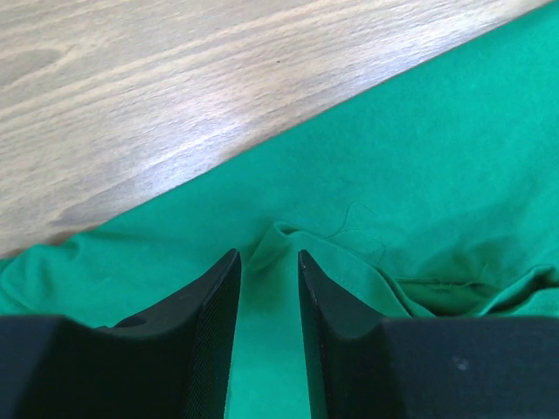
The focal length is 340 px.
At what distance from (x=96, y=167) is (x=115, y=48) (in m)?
0.056

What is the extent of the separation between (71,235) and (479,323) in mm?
189

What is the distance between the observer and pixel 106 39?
0.500 feet

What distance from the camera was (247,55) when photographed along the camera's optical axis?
15.6 centimetres

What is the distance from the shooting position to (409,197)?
6.67 inches

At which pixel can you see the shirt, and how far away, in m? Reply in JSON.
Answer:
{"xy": [297, 240], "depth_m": 0.170}

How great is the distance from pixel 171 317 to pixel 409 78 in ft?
0.466

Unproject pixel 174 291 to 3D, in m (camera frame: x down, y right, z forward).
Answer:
(0.039, -0.054, 0.171)

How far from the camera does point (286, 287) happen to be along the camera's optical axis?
175 millimetres

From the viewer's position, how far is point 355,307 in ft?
0.276

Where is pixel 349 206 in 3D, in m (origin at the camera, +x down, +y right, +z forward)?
(-0.004, 0.034, 0.171)

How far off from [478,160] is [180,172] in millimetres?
146

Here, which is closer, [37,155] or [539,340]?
[539,340]

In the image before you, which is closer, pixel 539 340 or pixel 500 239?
pixel 539 340

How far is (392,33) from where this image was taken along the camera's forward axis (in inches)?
6.17

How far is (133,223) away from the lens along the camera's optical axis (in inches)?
6.58

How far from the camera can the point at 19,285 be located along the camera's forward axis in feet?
0.510
